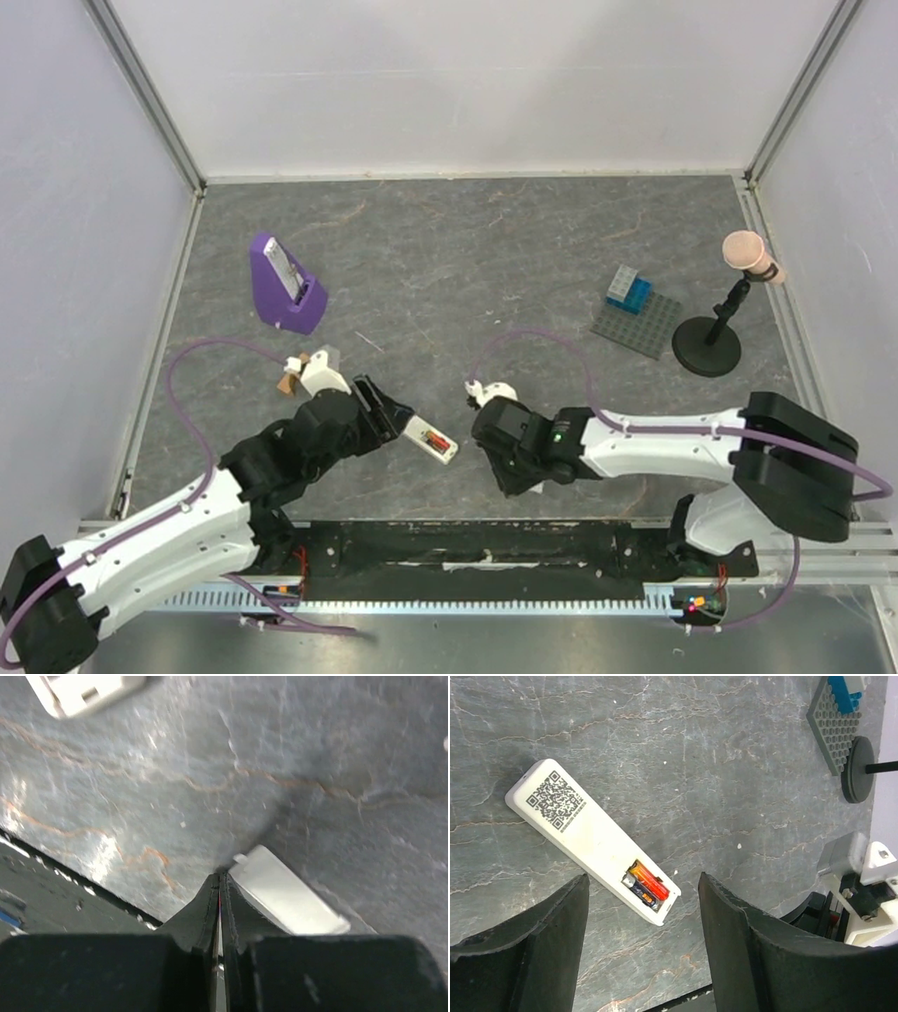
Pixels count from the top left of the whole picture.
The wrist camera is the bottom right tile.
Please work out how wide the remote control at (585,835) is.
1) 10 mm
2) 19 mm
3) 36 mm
3

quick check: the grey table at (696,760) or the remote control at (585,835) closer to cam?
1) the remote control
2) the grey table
1

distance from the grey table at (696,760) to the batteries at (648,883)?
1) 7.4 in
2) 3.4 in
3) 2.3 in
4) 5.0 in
4

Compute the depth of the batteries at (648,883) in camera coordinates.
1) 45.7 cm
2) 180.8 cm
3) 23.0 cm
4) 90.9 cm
3

